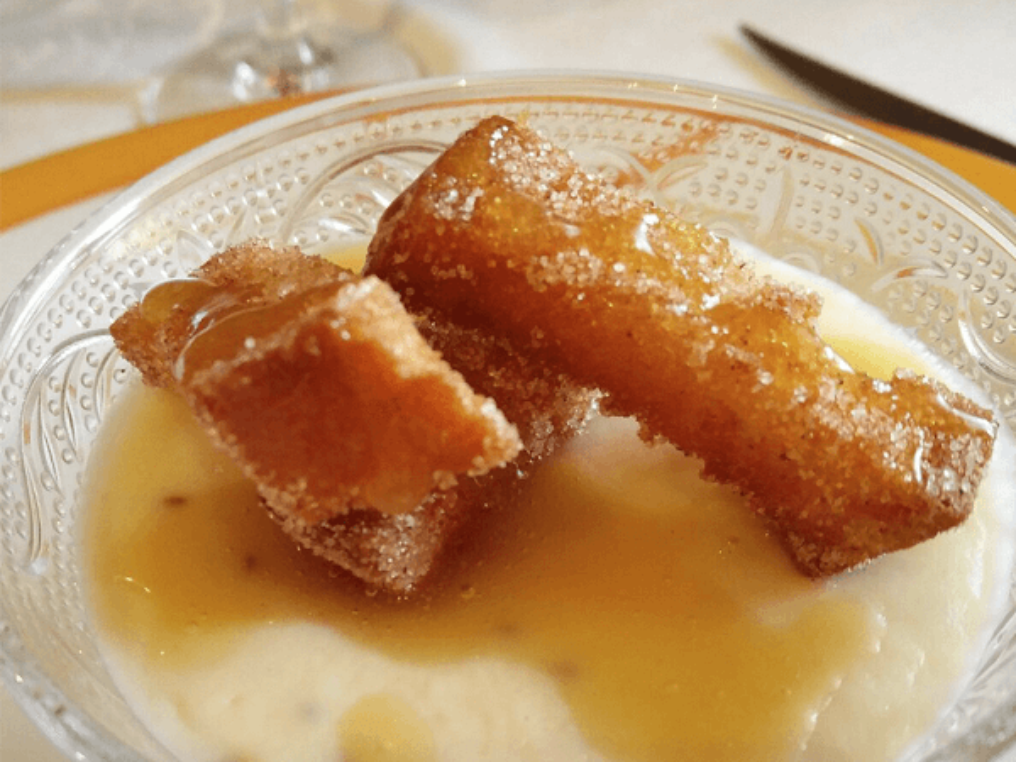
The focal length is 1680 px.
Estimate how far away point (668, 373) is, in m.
0.219
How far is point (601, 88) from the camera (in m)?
0.278
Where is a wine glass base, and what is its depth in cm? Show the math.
Location: (273, 70)
Endpoints: (141, 93), (405, 49)
Span in the image = √((405 - 141)² + (93 - 49)²) = 268 px
True span ≈ 6.2 cm
Distance from the camera = focal length × true span / span in the image = 1680 × 6.2 / 268 = 38.9 cm
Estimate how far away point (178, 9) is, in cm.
40.5
